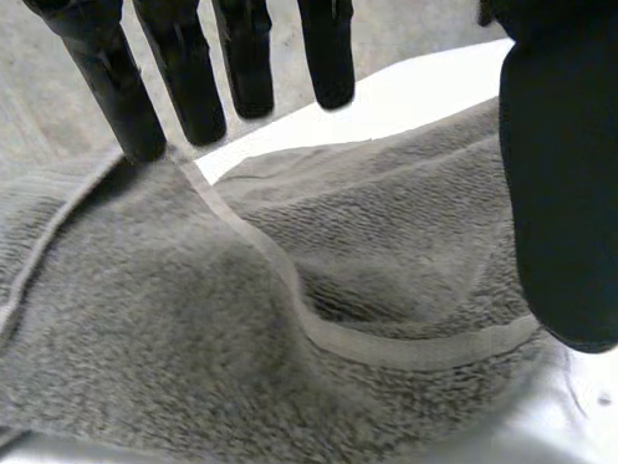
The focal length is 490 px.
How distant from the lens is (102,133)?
0.68m

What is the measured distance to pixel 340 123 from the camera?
60.6 centimetres

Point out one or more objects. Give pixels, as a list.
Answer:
- towel (245, 353)

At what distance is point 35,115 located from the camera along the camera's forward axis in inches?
25.08

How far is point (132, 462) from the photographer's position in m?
0.17

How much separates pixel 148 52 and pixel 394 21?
19.11 inches

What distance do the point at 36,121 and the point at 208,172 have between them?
226 millimetres

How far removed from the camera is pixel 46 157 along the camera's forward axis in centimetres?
65.1

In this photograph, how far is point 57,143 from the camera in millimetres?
655

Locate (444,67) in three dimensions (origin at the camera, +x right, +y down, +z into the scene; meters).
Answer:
(0.196, -0.238, 0.702)

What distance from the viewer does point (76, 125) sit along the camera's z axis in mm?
665

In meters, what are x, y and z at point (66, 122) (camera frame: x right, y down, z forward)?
(-0.318, -0.144, 0.658)

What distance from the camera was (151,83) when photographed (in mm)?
710

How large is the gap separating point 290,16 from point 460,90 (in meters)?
0.40
